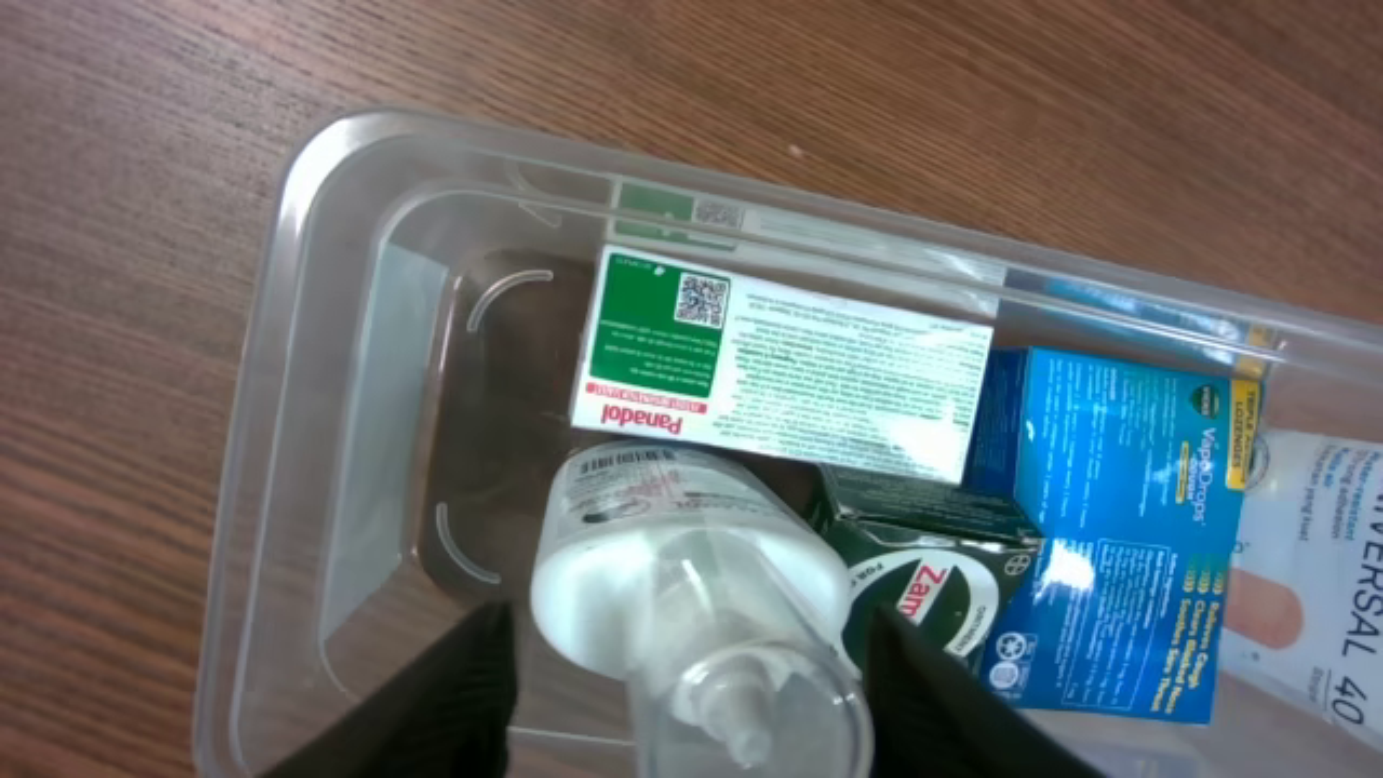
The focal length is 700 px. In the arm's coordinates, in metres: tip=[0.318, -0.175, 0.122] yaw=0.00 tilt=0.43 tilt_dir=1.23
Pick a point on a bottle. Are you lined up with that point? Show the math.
Bottle: pixel (688, 582)
Going straight down, the gripper lands at: (685, 638)
Gap right in the image ≈ 0.003 m
Gap up in the image ≈ 0.000 m
Image right, in the arm's axes = (cos(yaw), sin(yaw)) = (cos(0.00), sin(0.00)) = (1.000, 0.000)
Image up, in the arm's axes = (-sin(yaw), cos(yaw)) = (0.000, 1.000)
Move = gap right · image right + gap up · image up = 0.003 · (1.000, 0.000) + 0.000 · (0.000, 1.000) = (0.003, 0.000) m
New position = tip + move = (0.318, -0.175) + (0.003, 0.000) = (0.321, -0.175) m
Length of the move = √(0.003² + 0.000²) = 0.003 m
Lined up (within 0.02 m)? 0.003 < 0.02, so yes
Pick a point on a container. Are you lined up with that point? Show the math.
Container: pixel (396, 277)
Going straight down, the gripper lands at: (685, 638)
Gap right in the image ≈ -0.058 m
Gap up in the image ≈ 0.056 m
Image right, in the arm's axes = (cos(yaw), sin(yaw)) = (cos(0.00), sin(0.00)) = (1.000, 0.000)
Image up, in the arm's axes = (-sin(yaw), cos(yaw)) = (0.000, 1.000)
Move = gap right · image right + gap up · image up = -0.058 · (1.000, 0.000) + 0.056 · (0.000, 1.000) = (-0.058, 0.056) m
New position = tip + move = (0.318, -0.175) + (-0.058, 0.056) = (0.260, -0.119) m
Length of the move = √((-0.058)² + 0.056²) = 0.081 m
Lined up (within 0.02 m)? 0.081 ≥ 0.02, so no
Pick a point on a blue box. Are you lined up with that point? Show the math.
Blue box: pixel (1111, 444)
Going straight down, the gripper lands at: (685, 638)
Gap right in the image ≈ 0.141 m
Gap up in the image ≈ 0.012 m
Image right, in the arm's axes = (cos(yaw), sin(yaw)) = (cos(0.00), sin(0.00)) = (1.000, 0.000)
Image up, in the arm's axes = (-sin(yaw), cos(yaw)) = (0.000, 1.000)
Move = gap right · image right + gap up · image up = 0.141 · (1.000, 0.000) + 0.012 · (0.000, 1.000) = (0.141, 0.012) m
New position = tip + move = (0.318, -0.175) + (0.141, 0.012) = (0.459, -0.163) m
Length of the move = √(0.141² + 0.012²) = 0.142 m
Lined up (within 0.02 m)? 0.142 ≥ 0.02, so no
